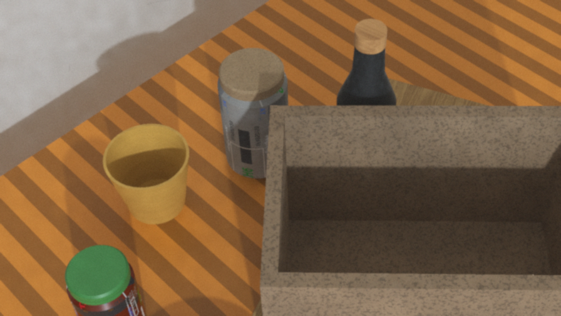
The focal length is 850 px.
depth at pixel column 297, row 255: 35 inches
greater camera distance (pixel column 17, row 107, the jar at column 250, row 106): pixel column 17, row 107
closer one (pixel column 253, row 298, pixel column 539, row 9): pixel column 253, row 298
